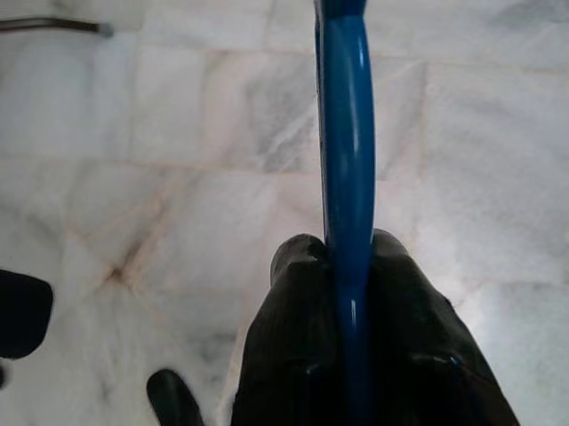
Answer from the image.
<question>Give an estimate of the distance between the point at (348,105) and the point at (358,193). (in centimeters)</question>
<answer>1.6 cm</answer>
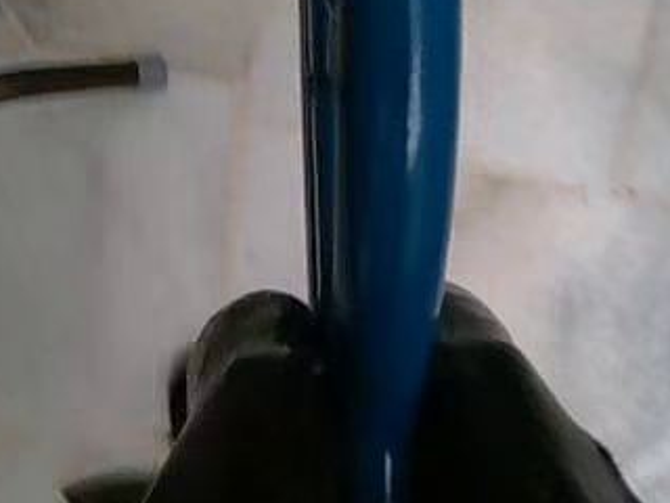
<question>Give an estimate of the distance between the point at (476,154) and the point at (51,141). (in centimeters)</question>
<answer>31.8 cm</answer>
